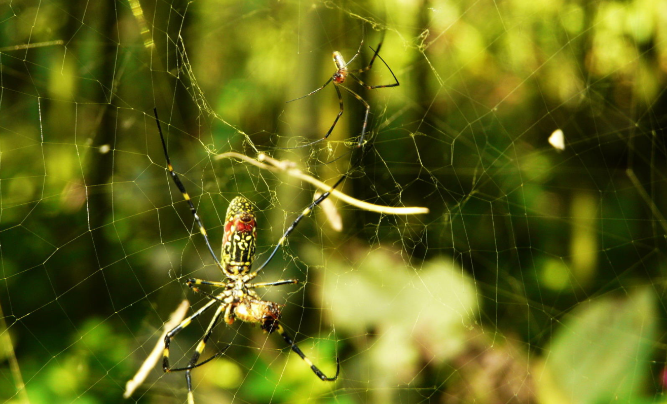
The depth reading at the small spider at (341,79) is 8.5 cm.
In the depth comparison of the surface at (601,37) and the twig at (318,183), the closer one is the twig at (318,183).
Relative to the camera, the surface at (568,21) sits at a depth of 12.2 cm.
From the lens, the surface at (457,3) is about 12.1 cm away.
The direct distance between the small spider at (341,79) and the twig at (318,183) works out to 1.9 cm.
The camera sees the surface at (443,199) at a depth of 12.2 cm.
